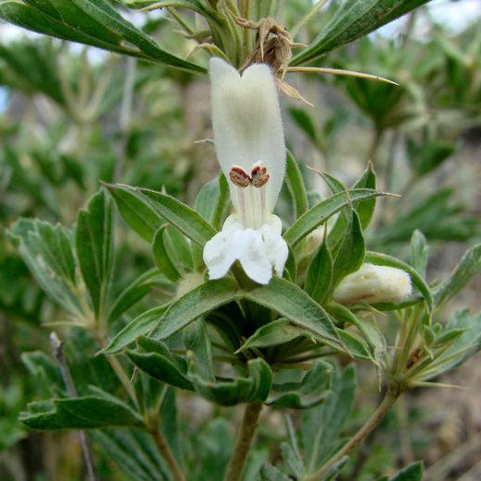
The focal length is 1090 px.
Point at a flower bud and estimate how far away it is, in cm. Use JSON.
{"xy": [373, 285], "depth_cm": 14.2}
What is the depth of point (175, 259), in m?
0.15
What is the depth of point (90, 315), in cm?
17.2
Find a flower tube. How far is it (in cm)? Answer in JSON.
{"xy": [247, 171], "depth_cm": 14.6}
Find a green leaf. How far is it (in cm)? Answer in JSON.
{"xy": [80, 18], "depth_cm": 14.7}
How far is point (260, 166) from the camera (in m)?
0.14
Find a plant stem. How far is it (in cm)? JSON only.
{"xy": [355, 438], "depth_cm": 16.1}
